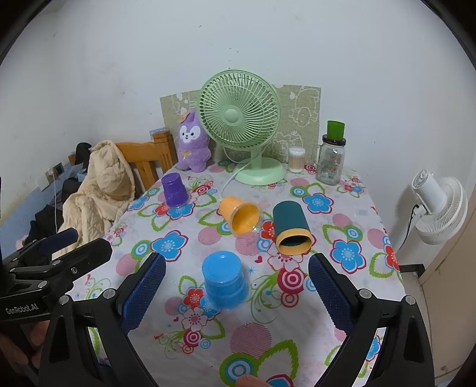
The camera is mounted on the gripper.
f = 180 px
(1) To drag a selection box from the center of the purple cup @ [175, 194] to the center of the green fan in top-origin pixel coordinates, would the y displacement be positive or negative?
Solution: negative
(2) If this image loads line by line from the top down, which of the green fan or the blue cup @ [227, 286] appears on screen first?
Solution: the green fan
